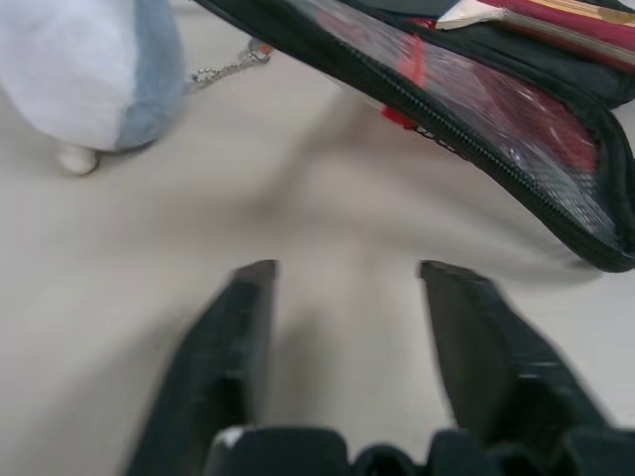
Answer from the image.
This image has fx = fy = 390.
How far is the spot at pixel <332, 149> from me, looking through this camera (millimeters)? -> 192mm.
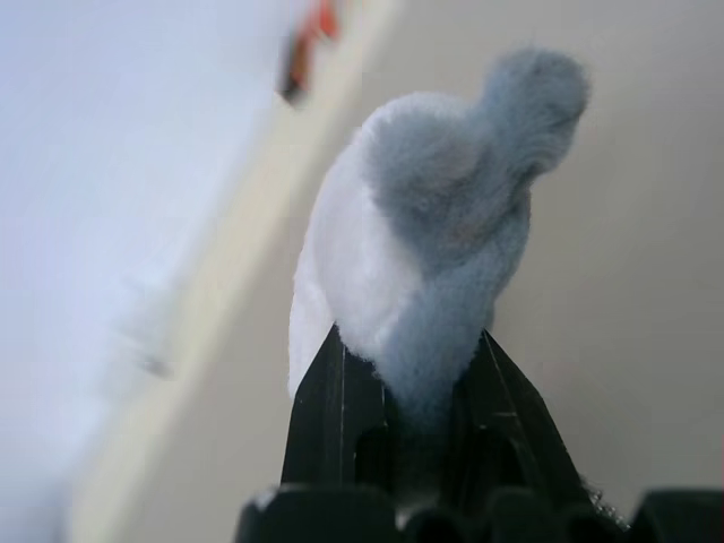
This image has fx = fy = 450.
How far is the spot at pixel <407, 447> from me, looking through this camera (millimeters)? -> 65mm.
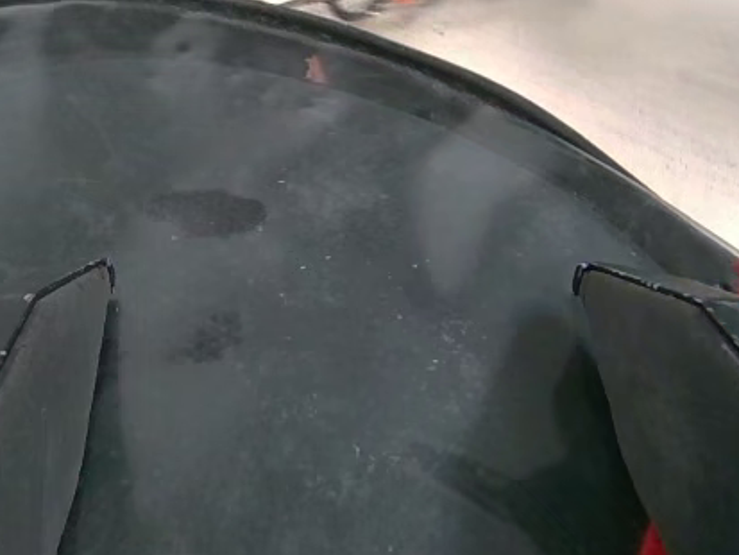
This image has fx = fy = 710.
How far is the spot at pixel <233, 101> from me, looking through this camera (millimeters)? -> 147mm.
